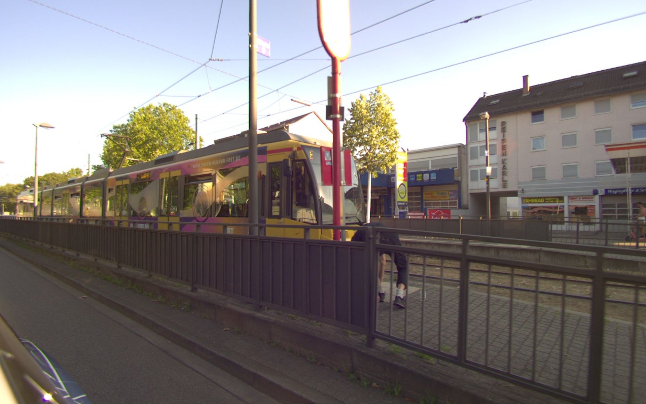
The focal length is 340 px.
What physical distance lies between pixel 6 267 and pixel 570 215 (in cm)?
3875

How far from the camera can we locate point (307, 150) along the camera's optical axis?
7.72m

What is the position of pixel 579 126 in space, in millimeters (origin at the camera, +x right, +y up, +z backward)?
(23875, 6553, -30608)

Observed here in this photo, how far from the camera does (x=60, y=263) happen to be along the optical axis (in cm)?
857

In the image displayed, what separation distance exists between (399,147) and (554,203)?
25.7 metres

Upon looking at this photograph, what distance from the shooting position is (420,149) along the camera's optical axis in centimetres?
3989

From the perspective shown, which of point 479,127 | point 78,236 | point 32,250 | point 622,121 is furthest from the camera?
point 479,127

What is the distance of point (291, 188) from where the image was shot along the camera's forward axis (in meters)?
7.51

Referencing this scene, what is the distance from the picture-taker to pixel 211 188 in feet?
30.1

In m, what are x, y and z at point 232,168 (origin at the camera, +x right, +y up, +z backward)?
(-2.19, 0.82, -8.62)

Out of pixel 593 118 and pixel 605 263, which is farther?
pixel 593 118

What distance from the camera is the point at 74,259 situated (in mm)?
7896

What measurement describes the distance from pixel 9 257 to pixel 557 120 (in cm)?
3988

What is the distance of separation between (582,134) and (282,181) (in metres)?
34.2

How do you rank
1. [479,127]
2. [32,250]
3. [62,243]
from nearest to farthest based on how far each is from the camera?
1. [62,243]
2. [32,250]
3. [479,127]

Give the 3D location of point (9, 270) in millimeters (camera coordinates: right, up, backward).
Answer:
(-7851, -1710, -8538)

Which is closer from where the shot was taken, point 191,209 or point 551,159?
point 191,209

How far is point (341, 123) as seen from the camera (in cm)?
337

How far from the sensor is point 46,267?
26.7 feet

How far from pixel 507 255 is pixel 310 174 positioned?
650 centimetres

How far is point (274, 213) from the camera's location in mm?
8085

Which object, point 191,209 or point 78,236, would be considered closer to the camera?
point 78,236

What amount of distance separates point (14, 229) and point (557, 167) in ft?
131
